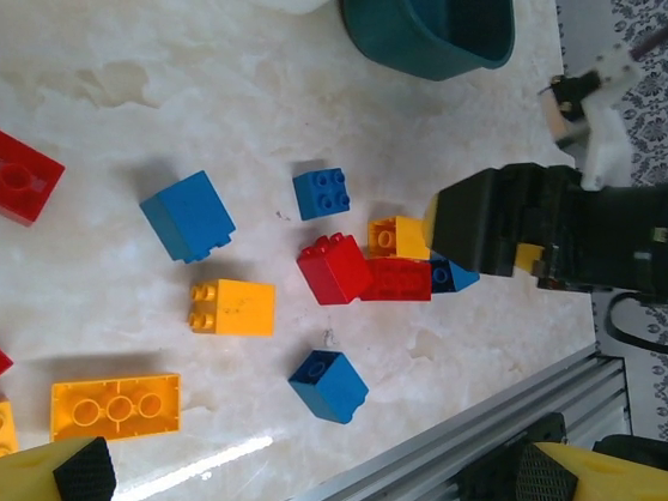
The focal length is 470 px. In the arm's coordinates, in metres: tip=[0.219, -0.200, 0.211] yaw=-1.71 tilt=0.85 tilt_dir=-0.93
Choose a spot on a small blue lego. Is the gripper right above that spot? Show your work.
Small blue lego: at (321, 191)
Spot straight below the gripper: (86, 387)
Error right in the image ≈ 0.145 m
Error up in the image ≈ 0.127 m
Image right, in the arm's axes = (cos(yaw), sin(yaw)) = (cos(-1.71), sin(-1.71)) = (-0.139, -0.990)
Image up, in the arm's axes = (-sin(yaw), cos(yaw)) = (0.990, -0.139)
Move = error right × image right + error up × image up = 0.145 × (-0.139, -0.990) + 0.127 × (0.990, -0.139) = (0.106, -0.161) m
Target = tip + move = (0.219, -0.200) + (0.106, -0.161) = (0.325, -0.361) m
Length of the move = √(0.106² + (-0.161)²) = 0.193 m
Lined up (within 0.02 m)? 0.193 ≥ 0.02, so no
